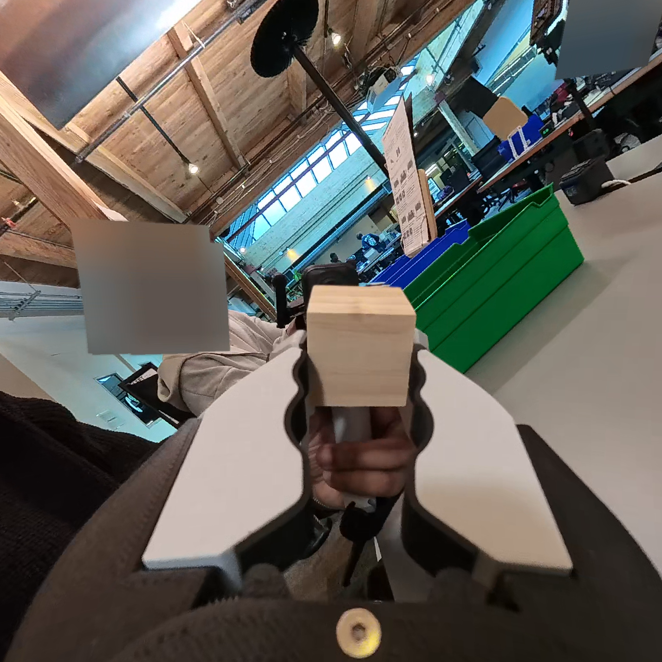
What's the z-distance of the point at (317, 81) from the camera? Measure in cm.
193.5 centimetres

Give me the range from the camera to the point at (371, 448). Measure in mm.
221 millimetres

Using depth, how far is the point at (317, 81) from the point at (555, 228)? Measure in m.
1.845 metres

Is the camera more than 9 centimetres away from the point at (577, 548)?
No

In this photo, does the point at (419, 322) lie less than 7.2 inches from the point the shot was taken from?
No

